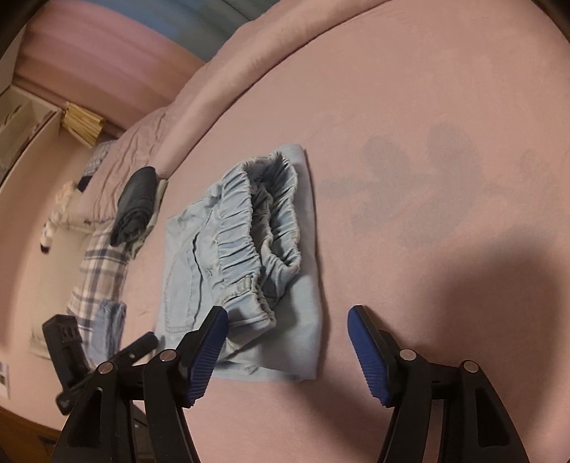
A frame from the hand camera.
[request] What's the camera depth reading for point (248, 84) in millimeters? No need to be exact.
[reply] ~464 mm
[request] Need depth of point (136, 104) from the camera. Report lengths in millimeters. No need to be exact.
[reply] ~1161 mm
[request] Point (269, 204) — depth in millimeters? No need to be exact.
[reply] ~166 mm
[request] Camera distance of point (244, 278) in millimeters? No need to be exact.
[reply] ~128 mm
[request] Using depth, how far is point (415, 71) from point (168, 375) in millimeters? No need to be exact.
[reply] ~260 mm
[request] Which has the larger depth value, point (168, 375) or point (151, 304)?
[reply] point (151, 304)
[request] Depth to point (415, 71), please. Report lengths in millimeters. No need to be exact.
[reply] ~147 mm
